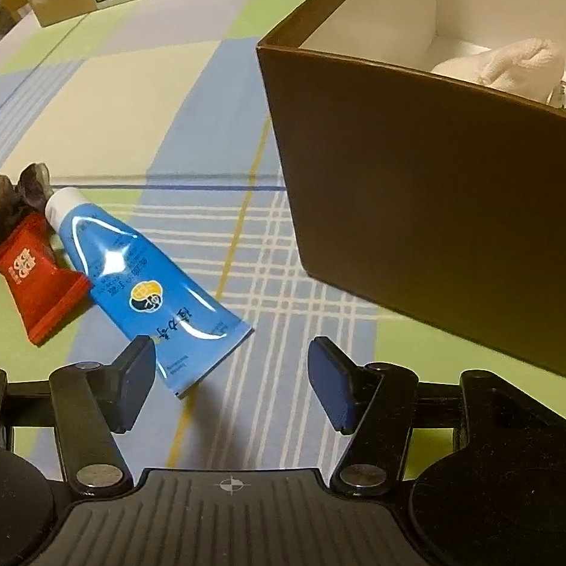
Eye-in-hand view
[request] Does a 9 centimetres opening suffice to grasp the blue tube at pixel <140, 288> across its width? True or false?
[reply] true
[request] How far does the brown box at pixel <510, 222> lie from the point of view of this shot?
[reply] It's 11.2 centimetres away.
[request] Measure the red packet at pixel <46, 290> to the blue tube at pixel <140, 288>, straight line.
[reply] Around 5.0 centimetres.
